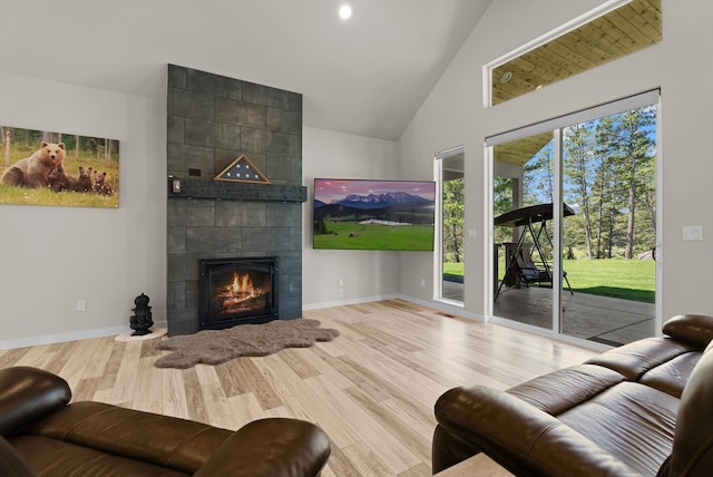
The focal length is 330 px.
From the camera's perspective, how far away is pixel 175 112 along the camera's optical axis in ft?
11.9

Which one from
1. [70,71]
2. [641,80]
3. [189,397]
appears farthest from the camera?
[70,71]

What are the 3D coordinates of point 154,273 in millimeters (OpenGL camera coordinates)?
(-2441, -424, -3930)

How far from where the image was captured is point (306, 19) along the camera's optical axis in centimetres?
358

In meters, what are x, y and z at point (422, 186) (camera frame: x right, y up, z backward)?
(0.98, 0.77, -4.83)

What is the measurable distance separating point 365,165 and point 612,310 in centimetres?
397

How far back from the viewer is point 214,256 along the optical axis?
12.7ft

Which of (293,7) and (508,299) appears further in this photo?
(508,299)

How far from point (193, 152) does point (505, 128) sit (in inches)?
146

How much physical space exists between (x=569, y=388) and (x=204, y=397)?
7.31 ft

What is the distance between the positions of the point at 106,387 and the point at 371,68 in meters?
4.41

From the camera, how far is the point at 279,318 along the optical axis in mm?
4277

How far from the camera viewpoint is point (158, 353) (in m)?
3.13

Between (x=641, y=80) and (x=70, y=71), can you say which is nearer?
(x=641, y=80)

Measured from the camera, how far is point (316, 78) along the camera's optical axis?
4.30 m

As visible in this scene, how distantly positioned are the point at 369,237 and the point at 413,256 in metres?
1.10

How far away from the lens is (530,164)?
3.91 m

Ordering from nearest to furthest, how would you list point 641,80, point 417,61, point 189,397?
point 189,397
point 641,80
point 417,61

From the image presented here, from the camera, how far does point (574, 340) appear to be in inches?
132

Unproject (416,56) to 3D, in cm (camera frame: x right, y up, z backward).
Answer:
(80, 244, -436)

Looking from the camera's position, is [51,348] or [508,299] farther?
[508,299]

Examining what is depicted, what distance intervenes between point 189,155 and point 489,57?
3.85 metres

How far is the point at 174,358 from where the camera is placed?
2920 mm
